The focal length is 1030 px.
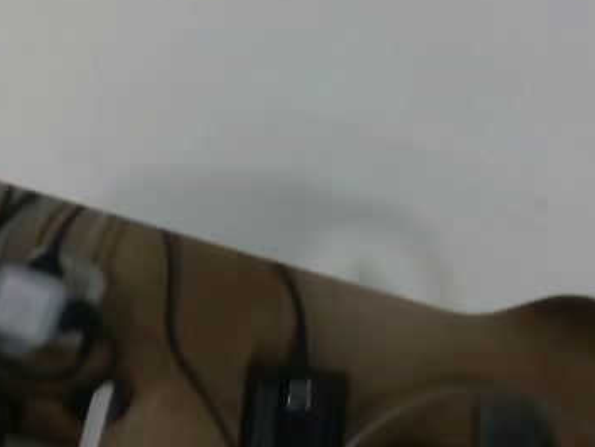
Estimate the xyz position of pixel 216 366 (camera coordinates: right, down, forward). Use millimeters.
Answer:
(-84, 149, 1072)

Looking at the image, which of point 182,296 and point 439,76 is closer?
point 439,76

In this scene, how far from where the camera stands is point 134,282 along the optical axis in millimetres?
1070

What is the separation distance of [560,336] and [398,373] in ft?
0.560

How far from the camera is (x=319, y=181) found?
478 millimetres

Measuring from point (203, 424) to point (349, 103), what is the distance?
664 mm

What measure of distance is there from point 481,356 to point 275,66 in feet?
2.115

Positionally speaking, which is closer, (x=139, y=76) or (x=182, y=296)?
(x=139, y=76)

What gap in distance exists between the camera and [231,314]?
1070mm

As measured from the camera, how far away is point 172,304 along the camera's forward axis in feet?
3.514

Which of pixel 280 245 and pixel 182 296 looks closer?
pixel 280 245

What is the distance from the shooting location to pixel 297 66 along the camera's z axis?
0.478m

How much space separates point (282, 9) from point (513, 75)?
111 mm

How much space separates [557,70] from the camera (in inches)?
18.68

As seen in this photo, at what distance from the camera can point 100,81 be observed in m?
0.480

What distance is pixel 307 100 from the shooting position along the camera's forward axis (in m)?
0.478

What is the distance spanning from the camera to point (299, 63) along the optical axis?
0.478m

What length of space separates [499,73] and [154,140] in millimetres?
163

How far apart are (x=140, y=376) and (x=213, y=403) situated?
80 mm

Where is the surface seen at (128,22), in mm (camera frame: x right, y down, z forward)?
(-77, -92, 479)

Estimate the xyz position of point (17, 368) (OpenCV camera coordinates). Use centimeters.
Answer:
(-28.4, 14.8, 106.9)
